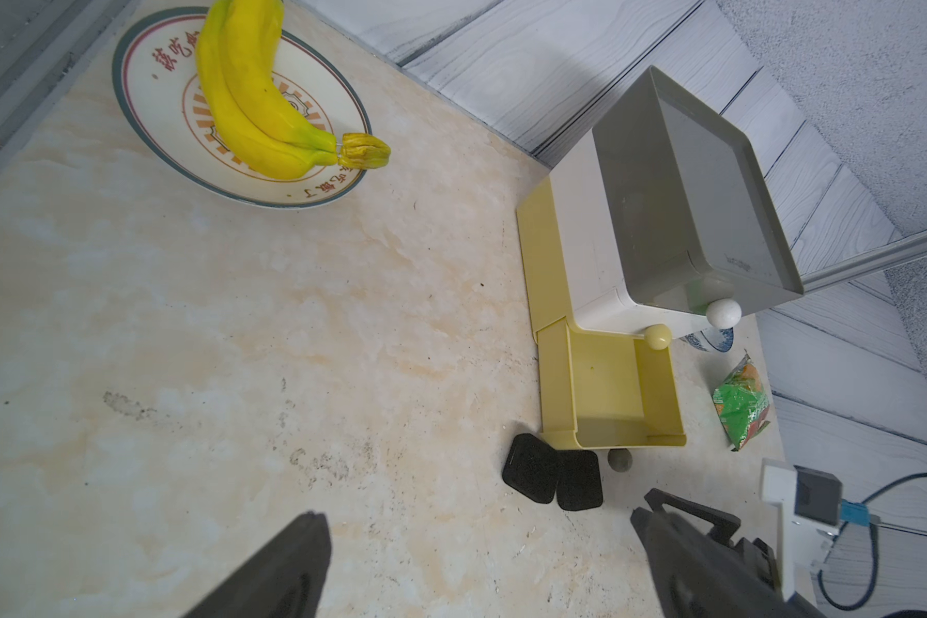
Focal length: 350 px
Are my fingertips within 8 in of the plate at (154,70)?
no
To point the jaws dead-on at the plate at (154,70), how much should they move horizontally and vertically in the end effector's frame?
10.7 in left, 5.3 in up
